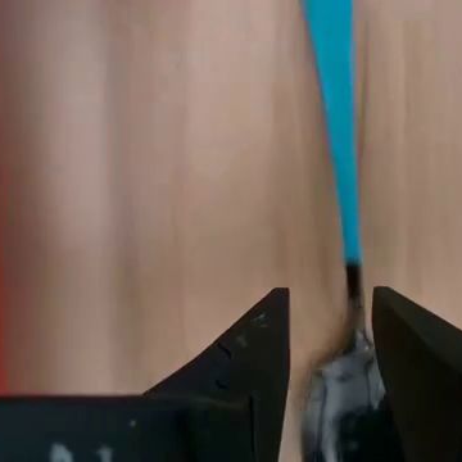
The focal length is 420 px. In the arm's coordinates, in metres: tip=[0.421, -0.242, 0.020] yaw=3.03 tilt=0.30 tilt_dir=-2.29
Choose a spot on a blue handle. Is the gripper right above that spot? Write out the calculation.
Blue handle: pixel (340, 81)
Where the gripper would land: (317, 290)
Gap right in the picture ≈ 0.006 m
Gap up in the picture ≈ 0.062 m
Picture right, in the arm's axes = (cos(yaw), sin(yaw)) = (cos(3.03), sin(3.03)) = (-0.994, 0.111)
Picture up, in the arm's axes = (-sin(yaw), cos(yaw)) = (-0.111, -0.994)
Move = gap right * picture right + gap up * picture up = 0.006 * (-0.994, 0.111) + 0.062 * (-0.111, -0.994) = (-0.013, -0.061) m
Target = tip + move = (0.421, -0.242) + (-0.013, -0.061) = (0.408, -0.303) m
Distance to move = sqrt((-0.013)^2 + (-0.061)^2) = 0.062 m
Lined up (within 0.02 m)? 0.062 >= 0.02, so no
